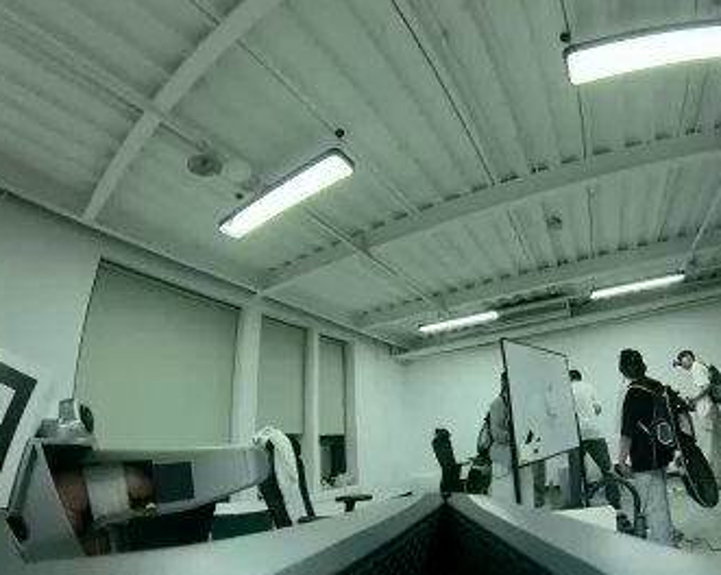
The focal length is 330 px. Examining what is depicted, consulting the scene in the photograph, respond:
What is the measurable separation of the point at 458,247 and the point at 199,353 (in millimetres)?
2838

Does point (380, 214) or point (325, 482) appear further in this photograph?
point (325, 482)

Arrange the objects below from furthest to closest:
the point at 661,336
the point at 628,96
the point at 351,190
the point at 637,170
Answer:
the point at 661,336 → the point at 351,190 → the point at 637,170 → the point at 628,96

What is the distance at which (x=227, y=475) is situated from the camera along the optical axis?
16.1cm

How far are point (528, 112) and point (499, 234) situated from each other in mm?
1367

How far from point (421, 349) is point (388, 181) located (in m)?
2.952

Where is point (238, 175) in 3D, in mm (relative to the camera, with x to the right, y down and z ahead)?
(-731, -661, 1987)

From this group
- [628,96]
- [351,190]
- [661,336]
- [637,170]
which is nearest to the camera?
[628,96]

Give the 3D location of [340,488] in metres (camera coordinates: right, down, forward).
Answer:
(-0.372, 2.601, 3.925)

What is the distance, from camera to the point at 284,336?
4.189m

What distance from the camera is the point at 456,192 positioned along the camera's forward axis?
2.477 metres

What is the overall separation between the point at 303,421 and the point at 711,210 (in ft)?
15.997

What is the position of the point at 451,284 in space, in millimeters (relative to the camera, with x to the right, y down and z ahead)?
(1100, -55, 3933)

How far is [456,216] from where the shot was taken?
244.5 cm

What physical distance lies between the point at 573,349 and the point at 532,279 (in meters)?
1.470

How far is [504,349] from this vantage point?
199.3 cm

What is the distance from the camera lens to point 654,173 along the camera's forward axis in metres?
1.896

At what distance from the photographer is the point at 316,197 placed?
2621 mm

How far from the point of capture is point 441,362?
4689 mm

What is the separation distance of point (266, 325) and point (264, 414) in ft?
3.401

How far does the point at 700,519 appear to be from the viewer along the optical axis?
52.97 inches

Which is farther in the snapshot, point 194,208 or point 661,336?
point 661,336

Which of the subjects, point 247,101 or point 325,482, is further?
point 325,482
